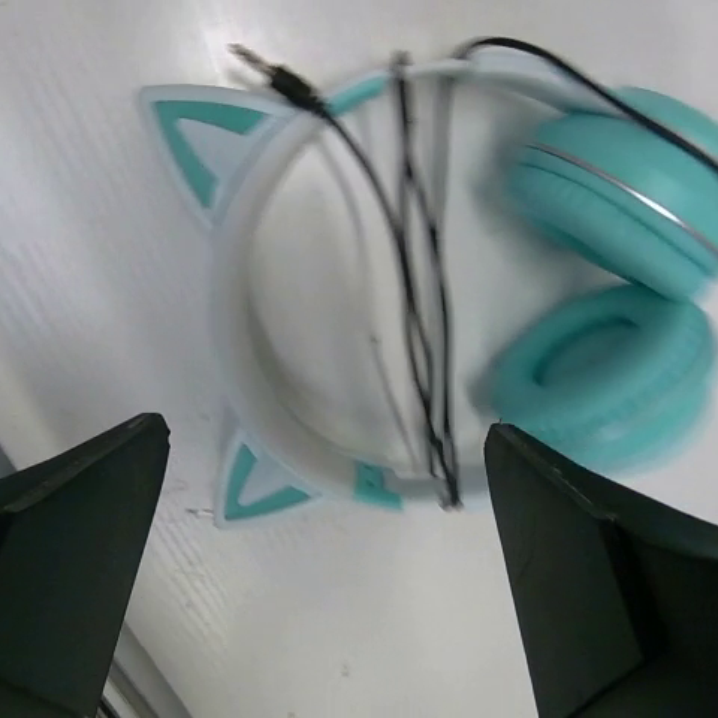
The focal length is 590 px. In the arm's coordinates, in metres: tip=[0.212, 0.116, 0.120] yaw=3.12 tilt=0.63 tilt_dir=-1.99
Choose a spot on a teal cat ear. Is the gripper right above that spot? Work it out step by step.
Teal cat ear: at (213, 130)
Where the gripper would land: (265, 329)
Gap right in the image: about -0.017 m
Gap up in the image: about 0.078 m
Image right, in the arm's axes = (cos(yaw), sin(yaw)) = (cos(3.12), sin(3.12)) = (-1.000, 0.022)
Image up, in the arm's axes = (-sin(yaw), cos(yaw)) = (-0.022, -1.000)
Move = gap right * image right + gap up * image up = -0.017 * (-1.000, 0.022) + 0.078 * (-0.022, -1.000) = (0.015, -0.078) m
New position = tip + move = (0.212, 0.116) + (0.015, -0.078) = (0.227, 0.038) m
Length of the move = sqrt(0.015^2 + (-0.078)^2) = 0.079 m
Lined up (within 0.02 m)? 0.079 >= 0.02, so no
